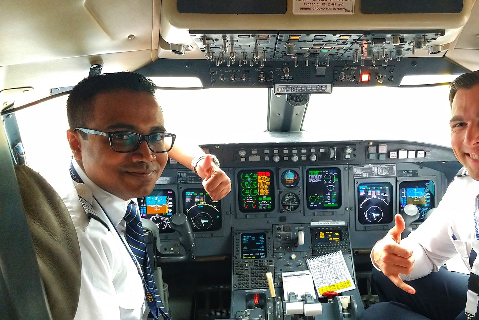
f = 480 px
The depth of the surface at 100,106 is 81.7cm.
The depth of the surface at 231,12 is 75.7cm.
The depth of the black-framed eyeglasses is 83.2cm.
